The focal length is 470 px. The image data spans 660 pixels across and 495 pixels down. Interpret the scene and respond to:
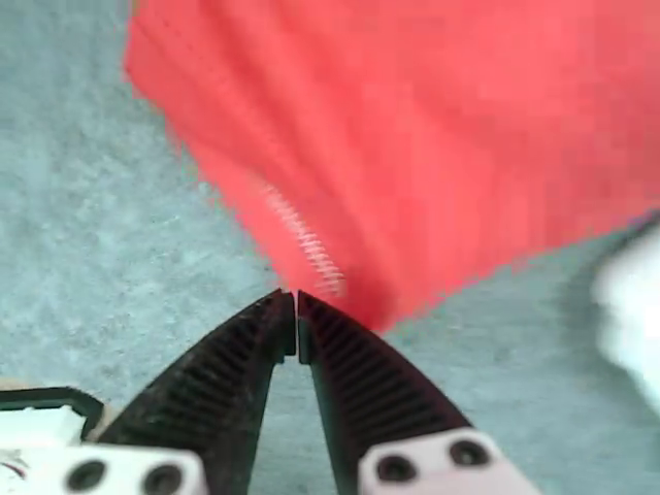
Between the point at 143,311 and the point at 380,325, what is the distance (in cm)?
8.3

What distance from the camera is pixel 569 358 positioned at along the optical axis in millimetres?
171

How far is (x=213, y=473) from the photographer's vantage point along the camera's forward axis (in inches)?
3.00

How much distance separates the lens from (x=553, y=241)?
0.143 metres

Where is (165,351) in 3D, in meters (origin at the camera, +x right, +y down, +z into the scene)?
(-0.059, 0.040, 0.175)

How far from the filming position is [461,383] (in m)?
0.178

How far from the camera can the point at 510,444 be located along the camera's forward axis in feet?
0.634

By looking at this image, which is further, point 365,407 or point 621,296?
point 621,296

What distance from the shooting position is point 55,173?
0.143m

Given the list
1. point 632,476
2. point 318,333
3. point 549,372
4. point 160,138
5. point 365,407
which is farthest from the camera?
point 632,476

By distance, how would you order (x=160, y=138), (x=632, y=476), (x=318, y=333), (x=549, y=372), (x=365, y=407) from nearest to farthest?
(x=365, y=407) < (x=318, y=333) < (x=160, y=138) < (x=549, y=372) < (x=632, y=476)

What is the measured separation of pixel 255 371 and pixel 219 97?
73 mm

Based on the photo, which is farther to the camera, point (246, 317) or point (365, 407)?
point (246, 317)

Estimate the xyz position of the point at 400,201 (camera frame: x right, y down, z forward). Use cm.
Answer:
(2.3, -1.2, 13.9)

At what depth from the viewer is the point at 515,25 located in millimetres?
120

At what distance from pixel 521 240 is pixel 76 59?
0.449 feet

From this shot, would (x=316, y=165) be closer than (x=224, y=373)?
No

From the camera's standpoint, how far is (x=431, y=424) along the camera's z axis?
0.281 feet

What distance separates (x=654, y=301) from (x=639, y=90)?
0.059m

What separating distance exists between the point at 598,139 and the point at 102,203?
148 mm

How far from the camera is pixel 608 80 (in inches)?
4.93

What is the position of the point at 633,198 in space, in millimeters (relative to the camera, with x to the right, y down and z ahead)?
(90, -13, 137)

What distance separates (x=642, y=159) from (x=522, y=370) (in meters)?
0.084
